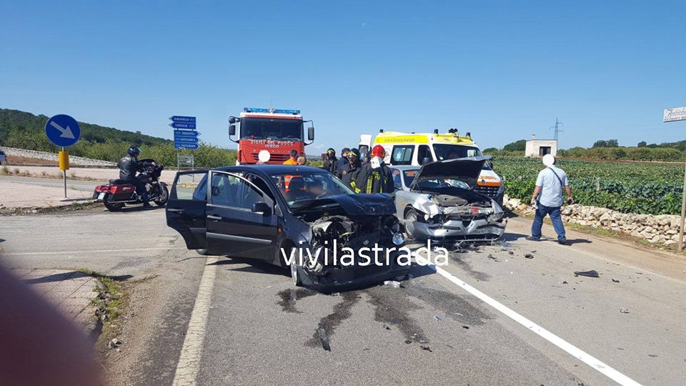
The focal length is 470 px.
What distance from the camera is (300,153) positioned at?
16109 mm

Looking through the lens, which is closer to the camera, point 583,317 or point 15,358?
point 15,358

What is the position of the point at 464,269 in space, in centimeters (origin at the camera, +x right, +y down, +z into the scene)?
(188, 119, 723)

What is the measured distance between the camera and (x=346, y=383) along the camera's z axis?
3.60m

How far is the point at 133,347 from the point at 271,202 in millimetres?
2743

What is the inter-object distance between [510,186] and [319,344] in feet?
47.1

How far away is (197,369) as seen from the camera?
12.6ft

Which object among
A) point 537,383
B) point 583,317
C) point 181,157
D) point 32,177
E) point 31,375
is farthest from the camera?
point 32,177

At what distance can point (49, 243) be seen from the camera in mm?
8859

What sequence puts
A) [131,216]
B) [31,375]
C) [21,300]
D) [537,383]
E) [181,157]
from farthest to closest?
[181,157]
[131,216]
[537,383]
[31,375]
[21,300]

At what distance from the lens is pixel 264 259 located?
657 centimetres

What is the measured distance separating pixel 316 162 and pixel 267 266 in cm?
2439

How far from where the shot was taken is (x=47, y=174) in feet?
86.5

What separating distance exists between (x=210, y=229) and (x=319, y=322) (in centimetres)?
278

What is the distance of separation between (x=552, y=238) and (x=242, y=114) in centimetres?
1059

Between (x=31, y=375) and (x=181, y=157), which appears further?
(x=181, y=157)

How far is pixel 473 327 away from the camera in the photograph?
15.8 ft

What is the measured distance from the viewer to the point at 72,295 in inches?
210

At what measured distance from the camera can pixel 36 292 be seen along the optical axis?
1.95m

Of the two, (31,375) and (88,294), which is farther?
(88,294)

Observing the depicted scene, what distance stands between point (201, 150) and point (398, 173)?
29694mm

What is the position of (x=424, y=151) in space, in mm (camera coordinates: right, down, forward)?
(2677, -1380, 15461)

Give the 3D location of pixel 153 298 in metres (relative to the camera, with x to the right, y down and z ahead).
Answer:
(-2.30, 1.28, 5.68)
